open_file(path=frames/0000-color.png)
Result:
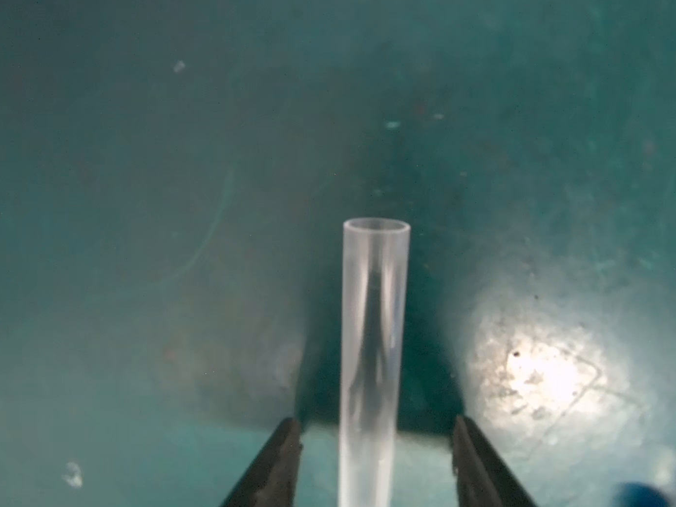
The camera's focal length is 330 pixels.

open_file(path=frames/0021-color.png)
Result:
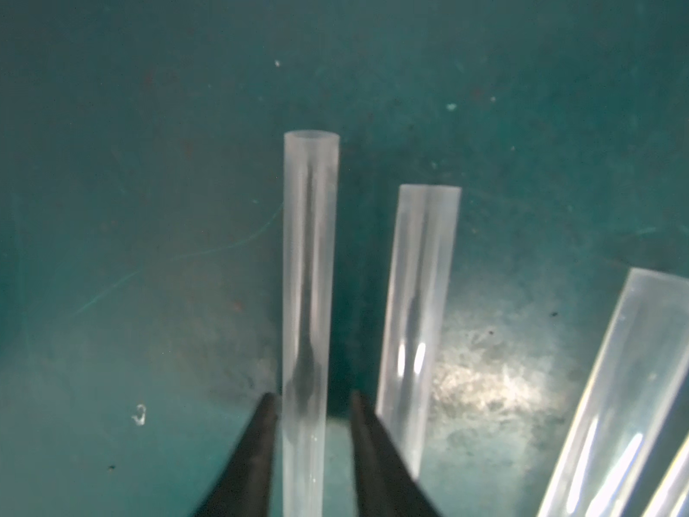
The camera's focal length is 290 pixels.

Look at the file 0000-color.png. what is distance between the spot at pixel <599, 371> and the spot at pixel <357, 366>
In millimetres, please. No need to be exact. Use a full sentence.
A straight line from the spot at pixel <599, 371> to the spot at pixel <357, 366> would be 61 mm long.
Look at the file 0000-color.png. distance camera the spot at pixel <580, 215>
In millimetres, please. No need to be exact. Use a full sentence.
The camera is separated from the spot at pixel <580, 215> by 67 mm.
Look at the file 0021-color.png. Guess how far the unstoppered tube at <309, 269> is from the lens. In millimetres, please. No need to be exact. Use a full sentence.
From where the picture was taken, the unstoppered tube at <309, 269> is about 85 mm away.
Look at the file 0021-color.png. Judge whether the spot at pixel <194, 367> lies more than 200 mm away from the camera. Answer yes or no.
no
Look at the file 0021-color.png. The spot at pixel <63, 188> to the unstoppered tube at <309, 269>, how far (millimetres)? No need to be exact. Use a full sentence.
The 3D distance between the spot at pixel <63, 188> and the unstoppered tube at <309, 269> comes to 86 mm.
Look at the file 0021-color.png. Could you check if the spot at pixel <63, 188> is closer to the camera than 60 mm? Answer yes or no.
no
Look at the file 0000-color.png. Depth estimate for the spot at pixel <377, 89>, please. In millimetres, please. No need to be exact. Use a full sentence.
The distance from the camera to the spot at pixel <377, 89> is 70 mm.
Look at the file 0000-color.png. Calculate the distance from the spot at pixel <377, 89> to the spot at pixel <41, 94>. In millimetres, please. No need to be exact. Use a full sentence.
The real-world distance between the spot at pixel <377, 89> and the spot at pixel <41, 94> is approximately 78 mm.
